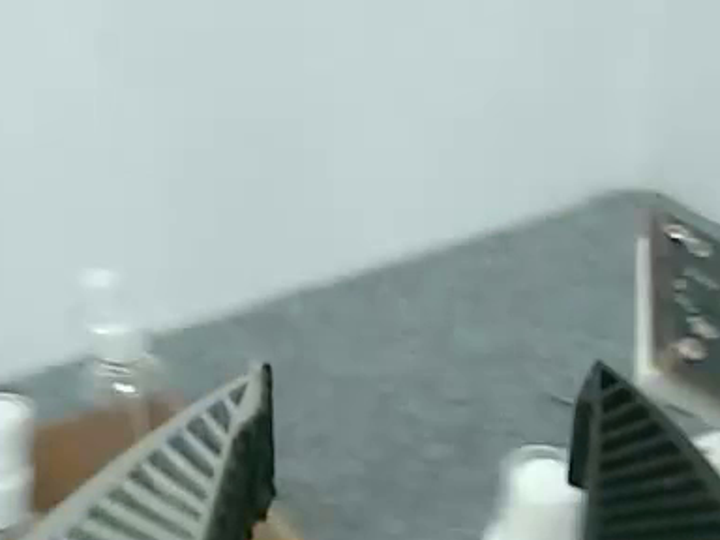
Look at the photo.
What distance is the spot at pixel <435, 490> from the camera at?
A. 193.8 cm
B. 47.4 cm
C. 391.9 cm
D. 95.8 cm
B
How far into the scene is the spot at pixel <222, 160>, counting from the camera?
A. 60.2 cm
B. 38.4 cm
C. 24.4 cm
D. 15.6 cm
A
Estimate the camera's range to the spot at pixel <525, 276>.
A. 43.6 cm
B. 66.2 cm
B
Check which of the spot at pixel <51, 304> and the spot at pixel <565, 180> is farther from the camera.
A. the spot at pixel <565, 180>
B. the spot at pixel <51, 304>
A
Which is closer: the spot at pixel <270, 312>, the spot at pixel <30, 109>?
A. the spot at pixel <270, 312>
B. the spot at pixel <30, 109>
B
